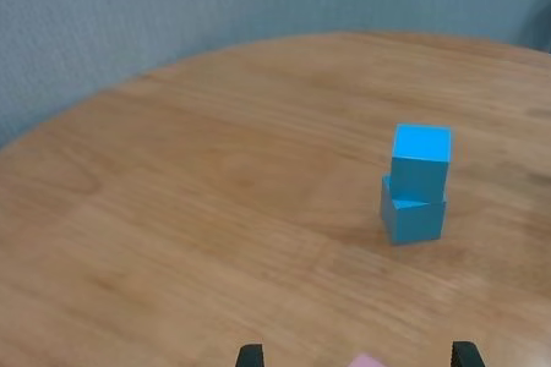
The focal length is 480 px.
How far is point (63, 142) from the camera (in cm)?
37.6
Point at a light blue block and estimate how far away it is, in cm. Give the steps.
Location: (421, 147)
Edge pixels: (416, 201), (424, 126)
Size in pixels = sqrt((424 - 416)^2 + (201 - 126)^2) = 75 px
True size: about 4.2 cm
Distance from the camera = focal length * true size / size in pixels = 480 * 4.2 / 75 = 26.9 cm
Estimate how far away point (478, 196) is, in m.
0.314
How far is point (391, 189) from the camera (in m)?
0.265
